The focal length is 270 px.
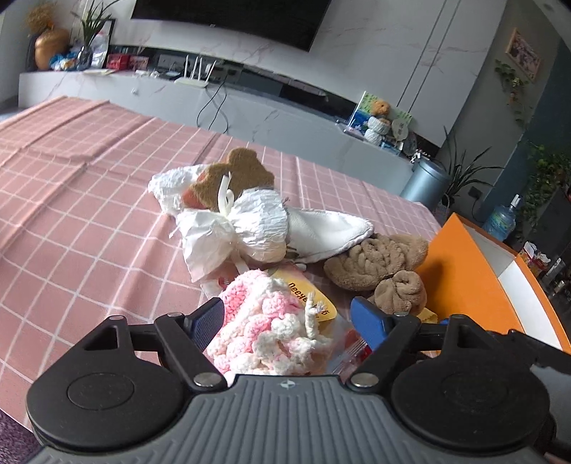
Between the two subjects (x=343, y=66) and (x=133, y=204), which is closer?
(x=133, y=204)

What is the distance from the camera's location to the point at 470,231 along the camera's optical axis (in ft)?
1.084

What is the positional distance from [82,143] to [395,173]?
162.7 centimetres

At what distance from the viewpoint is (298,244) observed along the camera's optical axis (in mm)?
297

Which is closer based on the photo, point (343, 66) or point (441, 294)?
point (441, 294)

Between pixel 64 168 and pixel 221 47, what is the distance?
4.847 ft

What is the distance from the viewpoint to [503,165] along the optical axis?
170.2cm

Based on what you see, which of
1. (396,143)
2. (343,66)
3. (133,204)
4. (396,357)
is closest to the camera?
(396,357)

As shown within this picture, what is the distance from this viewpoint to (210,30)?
1247 mm

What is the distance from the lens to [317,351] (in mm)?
149

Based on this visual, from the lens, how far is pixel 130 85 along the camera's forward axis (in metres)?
1.204

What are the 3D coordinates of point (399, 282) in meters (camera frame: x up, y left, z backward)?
(-0.052, -0.116, -0.253)

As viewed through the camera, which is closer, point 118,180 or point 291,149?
point 118,180

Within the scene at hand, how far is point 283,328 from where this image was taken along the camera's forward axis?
0.153 metres

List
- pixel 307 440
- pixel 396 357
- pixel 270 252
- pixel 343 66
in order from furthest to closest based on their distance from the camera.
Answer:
pixel 343 66 → pixel 270 252 → pixel 396 357 → pixel 307 440

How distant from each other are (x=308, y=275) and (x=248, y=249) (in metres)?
0.088

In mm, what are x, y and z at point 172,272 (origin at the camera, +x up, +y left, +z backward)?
(-38, 106, -235)

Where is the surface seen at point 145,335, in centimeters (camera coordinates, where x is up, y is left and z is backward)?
(-3.6, 4.9, -7.9)

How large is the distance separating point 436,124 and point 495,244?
5.354ft

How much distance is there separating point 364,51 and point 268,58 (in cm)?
59.1

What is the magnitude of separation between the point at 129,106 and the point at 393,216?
5.135ft

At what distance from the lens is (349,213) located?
45.4cm

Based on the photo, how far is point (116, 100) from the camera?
4.084 feet
